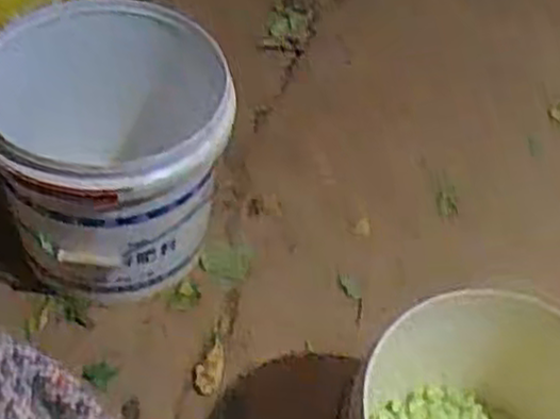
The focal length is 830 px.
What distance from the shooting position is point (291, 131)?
3.862ft

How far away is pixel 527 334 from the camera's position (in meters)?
0.75

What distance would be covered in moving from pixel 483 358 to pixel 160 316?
364 millimetres

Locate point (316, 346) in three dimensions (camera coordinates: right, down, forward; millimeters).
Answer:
(43, 158, 963)

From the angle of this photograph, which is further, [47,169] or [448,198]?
[448,198]

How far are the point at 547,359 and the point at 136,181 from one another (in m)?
0.41

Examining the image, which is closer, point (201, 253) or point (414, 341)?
point (414, 341)

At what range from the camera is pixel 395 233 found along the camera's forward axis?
1.26m

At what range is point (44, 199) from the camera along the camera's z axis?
792 millimetres

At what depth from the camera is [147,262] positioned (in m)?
0.88

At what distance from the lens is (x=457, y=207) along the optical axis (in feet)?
3.77

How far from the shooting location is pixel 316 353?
933mm

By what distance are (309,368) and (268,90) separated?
17.19 inches

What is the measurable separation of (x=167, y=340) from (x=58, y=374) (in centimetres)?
59.6

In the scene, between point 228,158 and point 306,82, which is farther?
point 306,82

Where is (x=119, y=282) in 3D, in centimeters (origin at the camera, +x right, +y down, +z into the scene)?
(-17.2, 7.8, 89.7)

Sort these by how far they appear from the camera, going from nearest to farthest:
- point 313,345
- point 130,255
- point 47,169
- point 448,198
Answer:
point 47,169, point 130,255, point 313,345, point 448,198

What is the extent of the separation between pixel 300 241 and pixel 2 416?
87.1cm

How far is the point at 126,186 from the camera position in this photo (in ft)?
2.50

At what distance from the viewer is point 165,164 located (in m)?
0.78

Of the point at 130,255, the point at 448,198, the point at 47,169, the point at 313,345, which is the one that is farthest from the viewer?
the point at 448,198

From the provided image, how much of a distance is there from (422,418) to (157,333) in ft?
1.04

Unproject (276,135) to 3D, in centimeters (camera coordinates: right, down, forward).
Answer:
(-0.5, -10.6, 118.5)
